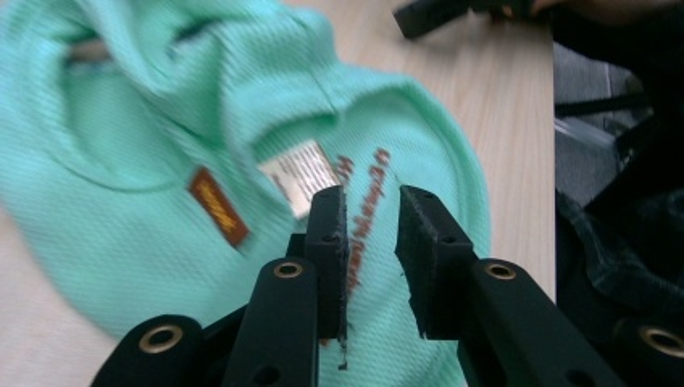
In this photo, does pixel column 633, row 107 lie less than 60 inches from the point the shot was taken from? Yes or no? yes
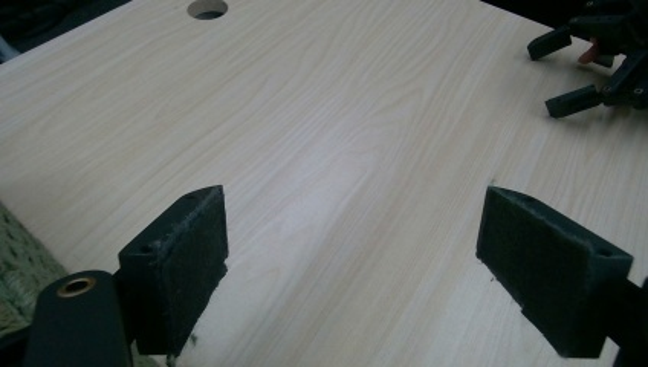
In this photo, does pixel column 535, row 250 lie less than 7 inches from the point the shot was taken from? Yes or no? yes
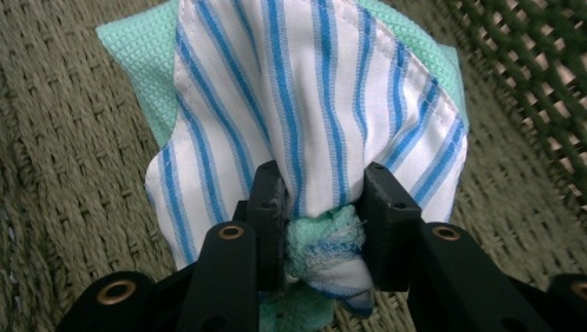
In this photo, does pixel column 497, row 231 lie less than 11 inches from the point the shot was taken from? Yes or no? yes
